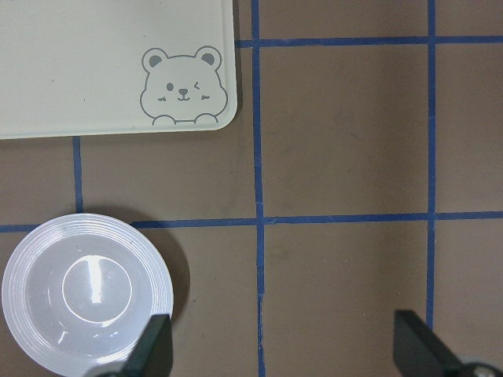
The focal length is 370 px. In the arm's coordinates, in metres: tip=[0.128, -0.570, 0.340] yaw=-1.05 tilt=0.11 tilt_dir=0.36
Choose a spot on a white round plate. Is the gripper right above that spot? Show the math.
White round plate: at (86, 282)
Where the gripper would land: (258, 229)
Offset right in the image ≈ -0.239 m
Offset up in the image ≈ -0.068 m
Image right, in the arm's axes = (cos(yaw), sin(yaw)) = (cos(-1.05), sin(-1.05)) = (0.498, -0.867)
Image up, in the arm's axes = (-sin(yaw), cos(yaw)) = (0.867, 0.498)
Move = offset right × image right + offset up × image up = -0.239 × (0.498, -0.867) + (-0.068) × (0.867, 0.498) = (-0.178, 0.173) m
New position = tip + move = (0.128, -0.570) + (-0.178, 0.173) = (-0.050, -0.397) m
Distance to move = √((-0.178)² + 0.173²) = 0.248 m
Lined up (within 0.02 m)? 0.248 ≥ 0.02, so no
